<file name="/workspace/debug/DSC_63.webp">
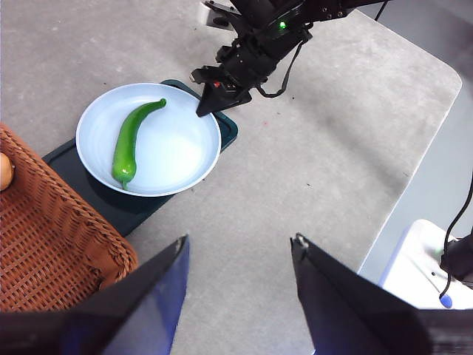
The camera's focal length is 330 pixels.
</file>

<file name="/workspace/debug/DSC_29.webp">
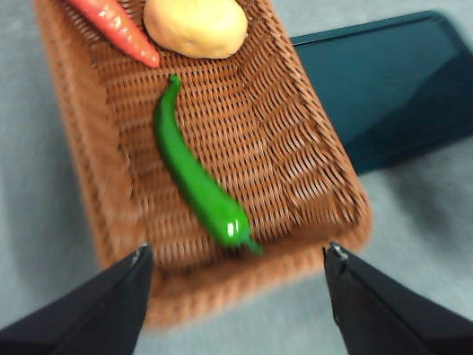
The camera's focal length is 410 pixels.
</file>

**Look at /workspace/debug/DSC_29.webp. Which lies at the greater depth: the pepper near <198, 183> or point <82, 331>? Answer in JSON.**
{"value": "pepper near <198, 183>"}

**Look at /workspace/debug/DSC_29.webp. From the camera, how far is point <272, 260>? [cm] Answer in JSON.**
{"value_cm": 28.4}

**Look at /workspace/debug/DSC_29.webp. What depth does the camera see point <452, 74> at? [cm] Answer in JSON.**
{"value_cm": 46.5}

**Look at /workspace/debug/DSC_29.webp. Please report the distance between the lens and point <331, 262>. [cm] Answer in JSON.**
{"value_cm": 12.5}

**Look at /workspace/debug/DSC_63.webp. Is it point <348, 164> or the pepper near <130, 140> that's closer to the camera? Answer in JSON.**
{"value": "pepper near <130, 140>"}

